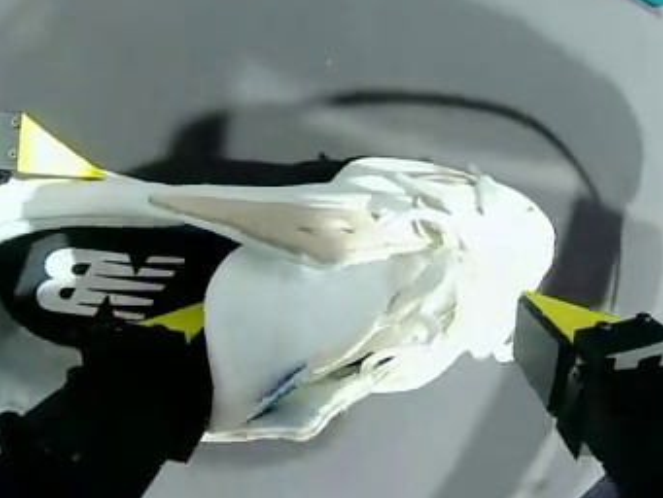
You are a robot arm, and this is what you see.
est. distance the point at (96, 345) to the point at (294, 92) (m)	0.159
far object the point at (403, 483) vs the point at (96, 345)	point at (403, 483)
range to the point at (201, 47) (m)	0.176
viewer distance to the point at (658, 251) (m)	0.368
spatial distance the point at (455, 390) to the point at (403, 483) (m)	0.080
